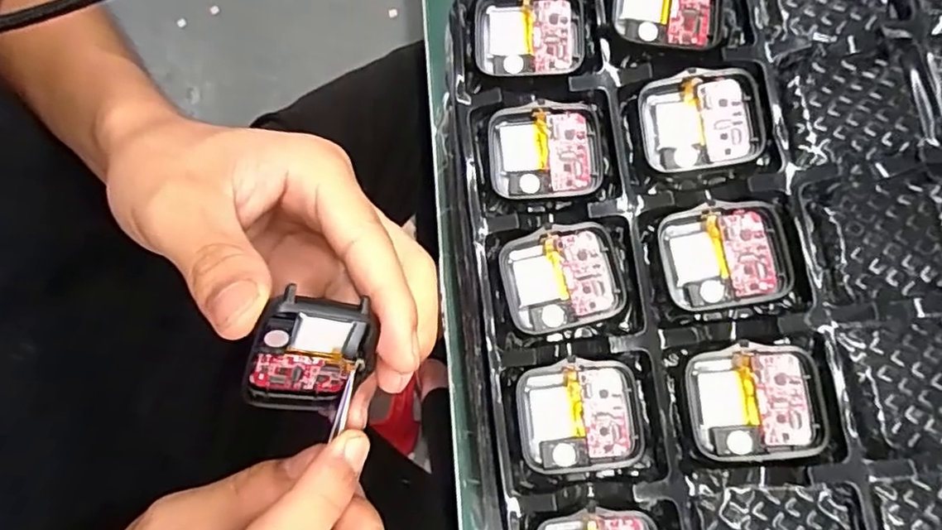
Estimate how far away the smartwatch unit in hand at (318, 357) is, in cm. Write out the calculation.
Endpoints: (250, 348), (375, 348)
True size ≈ 4.0 cm
Size in pixels = 375 − 250 = 125 px
Focal length ≈ 600 px
Depth = focal length × true size / size in pixels = 600 × 4.0 / 125 = 19.2 cm
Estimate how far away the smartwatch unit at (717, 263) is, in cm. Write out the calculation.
Endpoints: (659, 256), (790, 257)
True size ≈ 4.7 cm
Size in pixels = √((790 − 659)² + (257 − 256)²) = 131 px
Depth = focal length × true size / size in pixels = 600 × 4.7 / 131 = 21.5 cm
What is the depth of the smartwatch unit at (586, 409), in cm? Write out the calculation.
Endpoints: (517, 415), (638, 415)
True size ≈ 4.3 cm
Size in pixels = 638 − 517 = 121 px
Depth = focal length × true size / size in pixels = 600 × 4.3 / 121 = 21.3 cm
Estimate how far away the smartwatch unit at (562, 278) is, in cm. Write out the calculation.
Endpoints: (506, 300), (621, 272)
True size ≈ 4.4 cm
Size in pixels = √((621 − 506)² + (300 − 272)²) = 118 px
Depth = focal length × true size / size in pixels = 600 × 4.4 / 118 = 22.4 cm
